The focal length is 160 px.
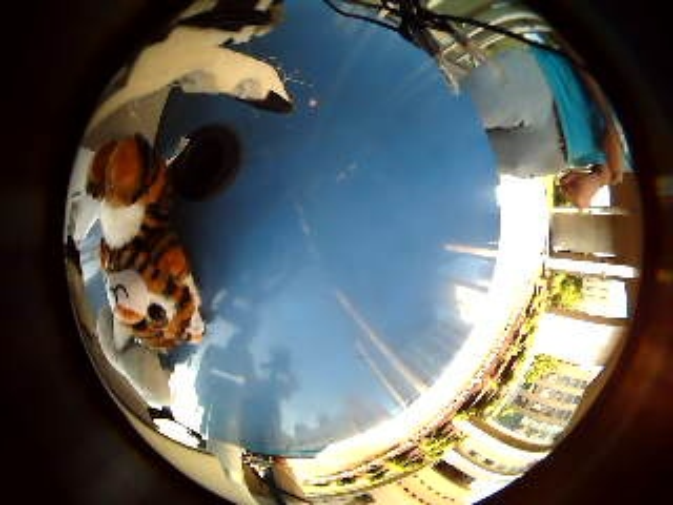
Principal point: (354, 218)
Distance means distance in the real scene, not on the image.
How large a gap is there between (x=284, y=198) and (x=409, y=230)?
0.137 metres

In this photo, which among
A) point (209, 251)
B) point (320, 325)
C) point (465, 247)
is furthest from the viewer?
point (465, 247)

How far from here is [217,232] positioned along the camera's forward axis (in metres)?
0.109

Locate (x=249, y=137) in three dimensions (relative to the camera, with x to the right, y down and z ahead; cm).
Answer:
(-9.1, -8.7, 11.1)

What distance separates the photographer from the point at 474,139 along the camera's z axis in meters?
0.236

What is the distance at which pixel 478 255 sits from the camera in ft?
0.815

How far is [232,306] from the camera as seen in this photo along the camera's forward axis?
11.5 centimetres

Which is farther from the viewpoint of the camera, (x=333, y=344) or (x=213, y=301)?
(x=333, y=344)

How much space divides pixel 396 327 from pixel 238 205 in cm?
22.0

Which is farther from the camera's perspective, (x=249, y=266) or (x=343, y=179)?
(x=343, y=179)

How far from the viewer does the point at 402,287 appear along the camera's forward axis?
180mm

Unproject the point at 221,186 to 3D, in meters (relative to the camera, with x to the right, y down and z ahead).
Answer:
(-0.108, -0.041, 0.106)

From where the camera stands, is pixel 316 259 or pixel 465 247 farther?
pixel 465 247

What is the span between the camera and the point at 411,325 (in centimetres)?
19.1

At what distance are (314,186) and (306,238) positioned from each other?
0.048m

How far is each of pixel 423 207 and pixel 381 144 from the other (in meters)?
0.091

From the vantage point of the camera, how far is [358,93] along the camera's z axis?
0.479 feet

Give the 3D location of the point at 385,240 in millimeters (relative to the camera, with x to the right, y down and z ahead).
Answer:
(37, 6, 167)

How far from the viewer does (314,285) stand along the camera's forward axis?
14.2cm

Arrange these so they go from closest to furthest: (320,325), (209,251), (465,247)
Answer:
(209,251) < (320,325) < (465,247)

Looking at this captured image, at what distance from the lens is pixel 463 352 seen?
27.1 cm

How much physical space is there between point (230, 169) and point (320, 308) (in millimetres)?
151

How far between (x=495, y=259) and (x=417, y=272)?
27.7cm
